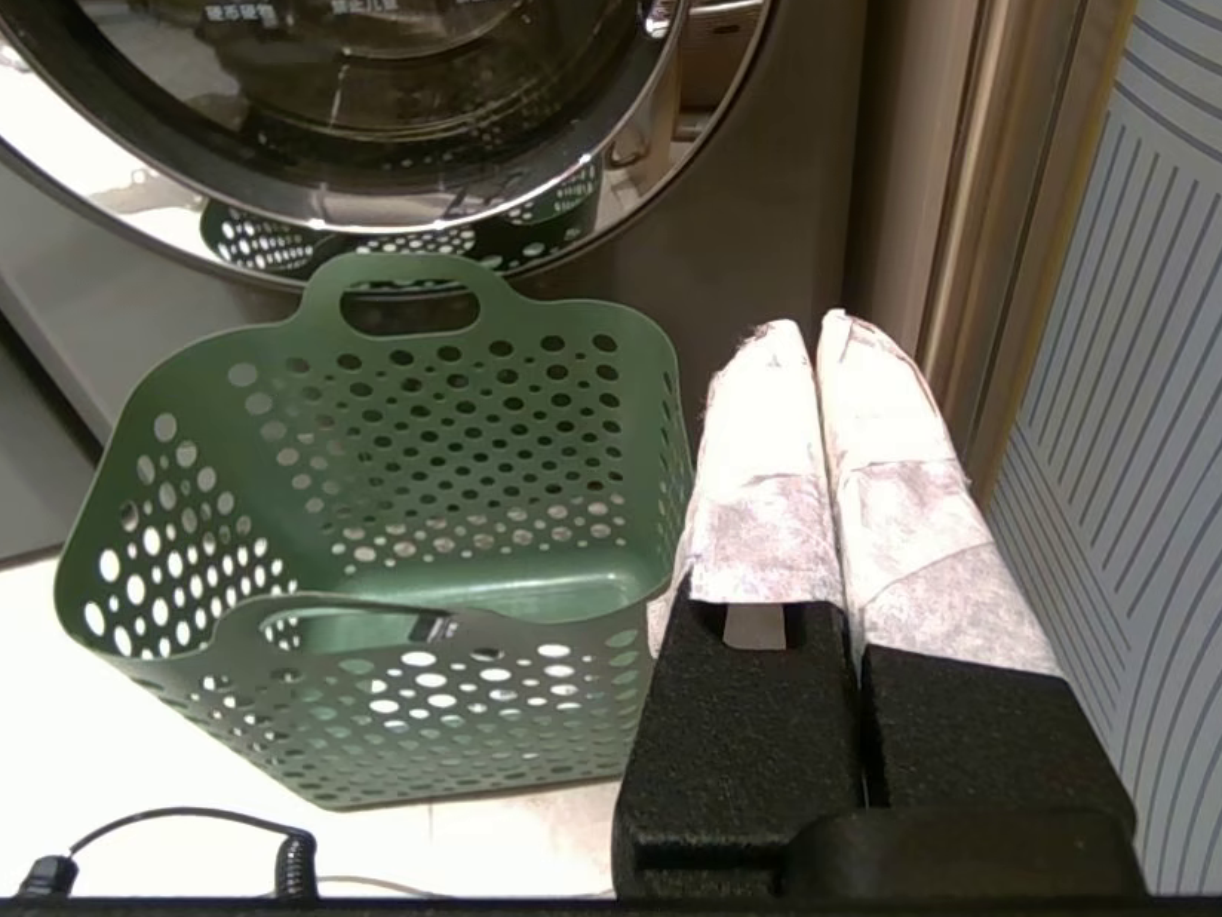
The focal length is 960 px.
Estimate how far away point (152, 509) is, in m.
0.651
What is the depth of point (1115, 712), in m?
0.411
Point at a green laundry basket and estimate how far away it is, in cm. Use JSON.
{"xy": [364, 570], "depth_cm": 86.6}
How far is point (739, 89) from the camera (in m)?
0.677
